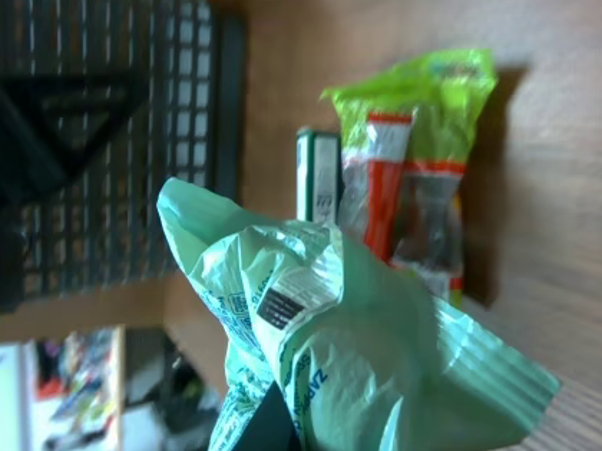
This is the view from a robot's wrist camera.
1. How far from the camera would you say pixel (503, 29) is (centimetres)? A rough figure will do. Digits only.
27
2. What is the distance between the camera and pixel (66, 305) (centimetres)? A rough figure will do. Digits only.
87
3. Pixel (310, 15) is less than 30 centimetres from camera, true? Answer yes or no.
no
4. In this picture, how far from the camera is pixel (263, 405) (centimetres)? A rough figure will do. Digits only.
7
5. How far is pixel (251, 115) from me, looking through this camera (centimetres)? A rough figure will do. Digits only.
58
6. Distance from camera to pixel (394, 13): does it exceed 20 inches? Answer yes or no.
no
